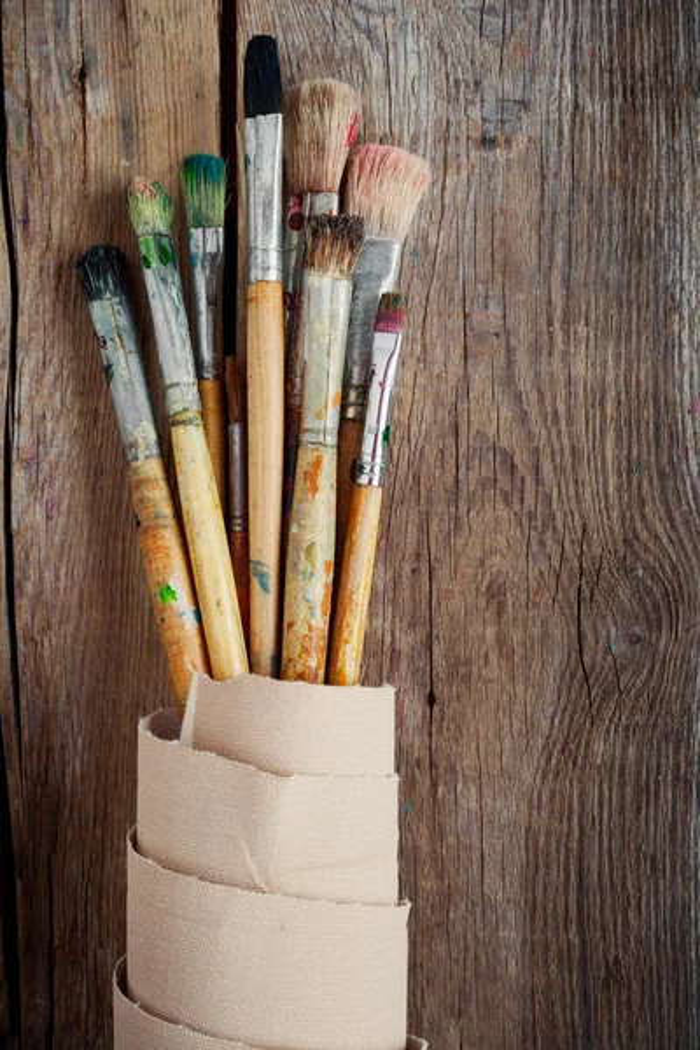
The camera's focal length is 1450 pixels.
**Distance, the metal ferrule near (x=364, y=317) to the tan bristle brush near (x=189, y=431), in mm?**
70 mm

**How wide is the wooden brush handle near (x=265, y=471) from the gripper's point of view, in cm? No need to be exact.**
1 cm

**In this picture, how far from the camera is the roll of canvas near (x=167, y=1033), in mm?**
424 mm

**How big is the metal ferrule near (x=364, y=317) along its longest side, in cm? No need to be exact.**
6 cm

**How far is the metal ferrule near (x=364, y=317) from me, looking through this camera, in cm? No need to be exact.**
48 cm

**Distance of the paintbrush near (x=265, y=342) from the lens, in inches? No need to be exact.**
18 in

